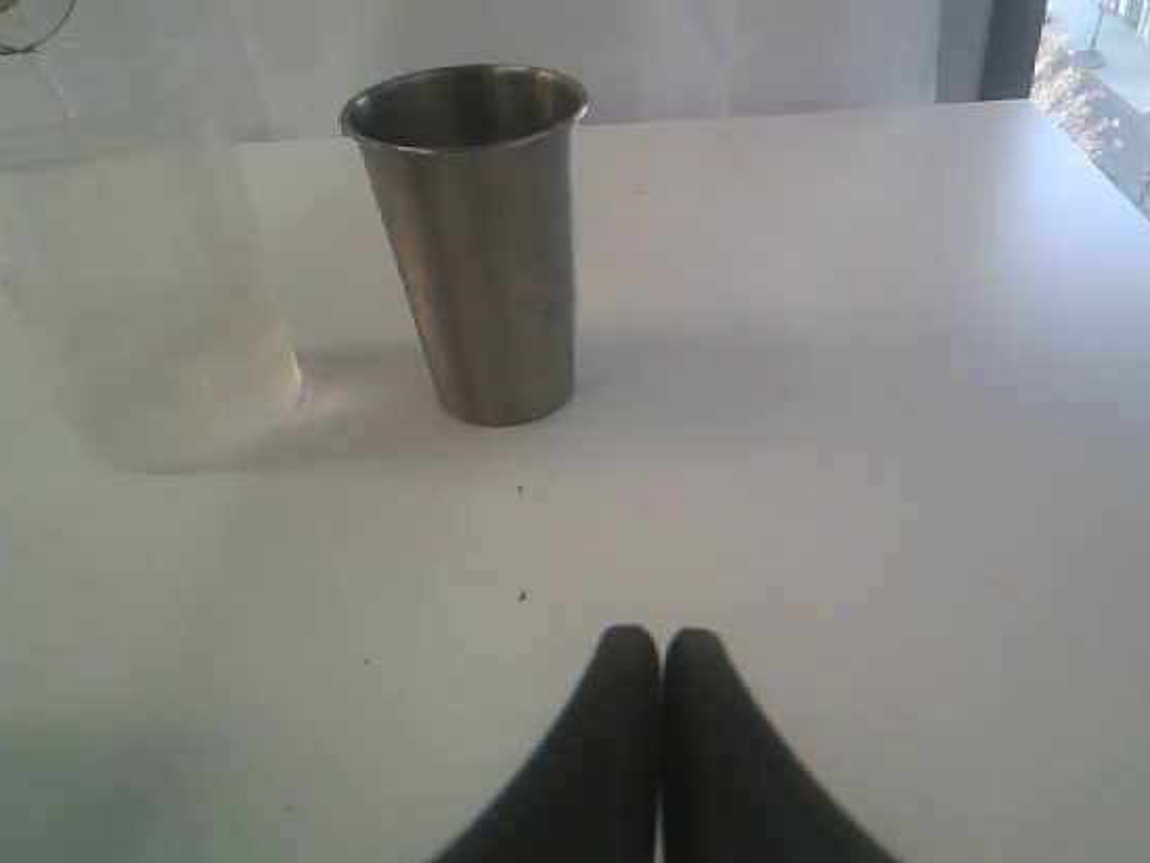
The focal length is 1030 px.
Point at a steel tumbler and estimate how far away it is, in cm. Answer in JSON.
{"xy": [472, 239], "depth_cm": 36.7}
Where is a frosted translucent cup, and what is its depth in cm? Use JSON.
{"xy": [137, 294], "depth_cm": 37.6}
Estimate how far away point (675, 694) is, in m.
0.103
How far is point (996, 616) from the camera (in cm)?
32.9
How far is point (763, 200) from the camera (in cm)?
61.1
